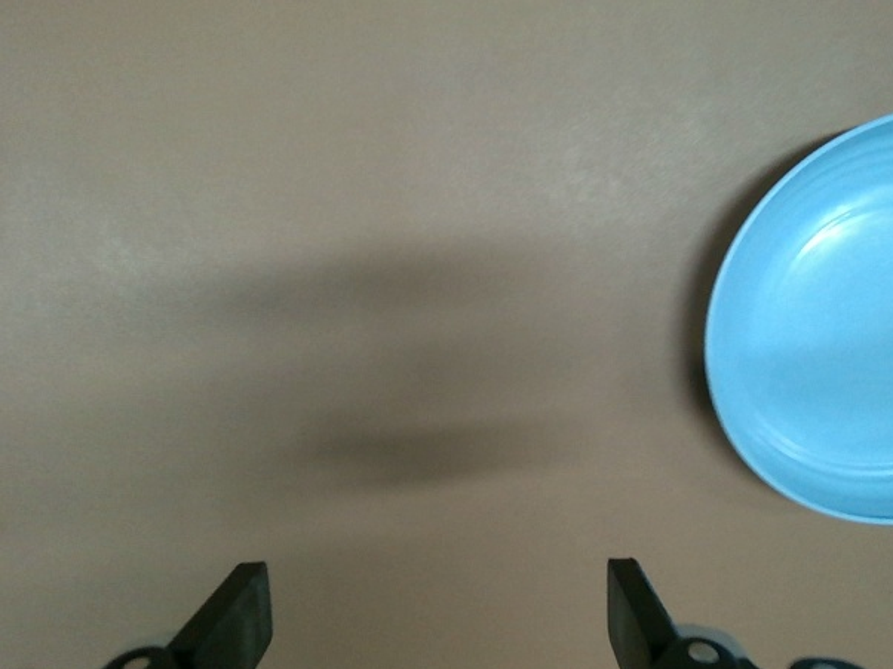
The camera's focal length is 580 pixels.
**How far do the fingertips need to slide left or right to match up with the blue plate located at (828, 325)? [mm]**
For the blue plate located at (828, 325): 186 mm to the right.

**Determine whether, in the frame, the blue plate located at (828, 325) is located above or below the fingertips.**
In the frame, the blue plate located at (828, 325) is above the fingertips.

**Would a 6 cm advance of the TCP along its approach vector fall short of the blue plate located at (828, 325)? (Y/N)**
Y.

